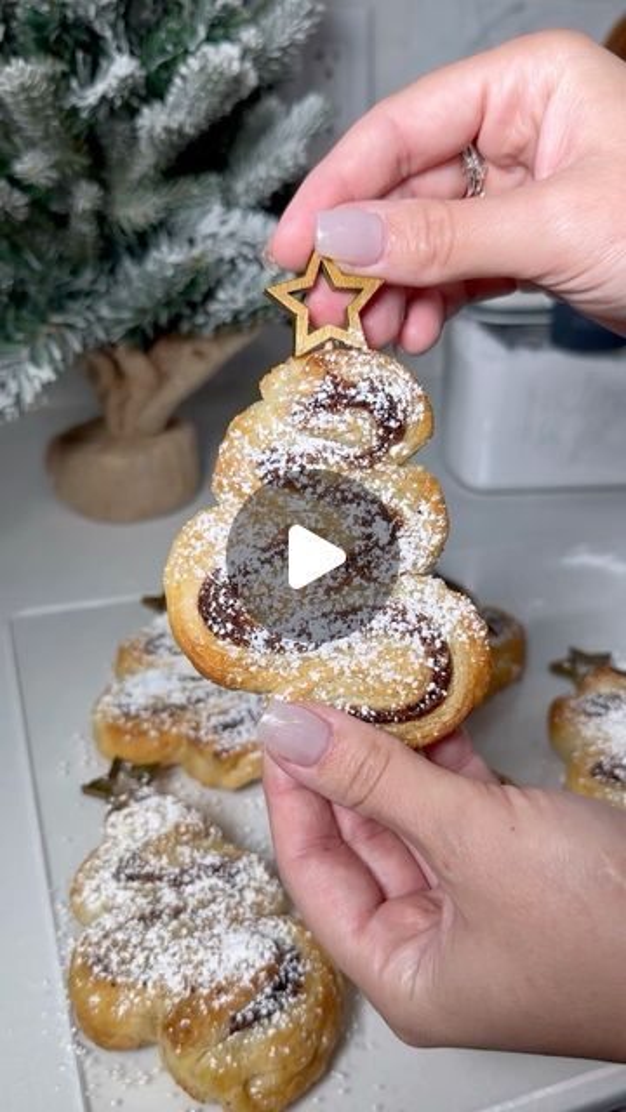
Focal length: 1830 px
Is the breadth of the baked pastry seen at <419, 607> smaller than 4 inches?
a) Yes
b) No
Answer: a)
For my lab report, what is the width of the wooden star ornament seen at <303, 310>?
a) 0.5 inches
b) 2.2 inches
c) 0.2 inches
d) 1.0 inches
Answer: d)
distance from the baked pastry seen at <419, 607> to the wooden star ornament seen at <303, 310>?
a) 1.7 inches
b) 0.9 inches
c) 0.4 inches
d) 3.4 inches
Answer: d)
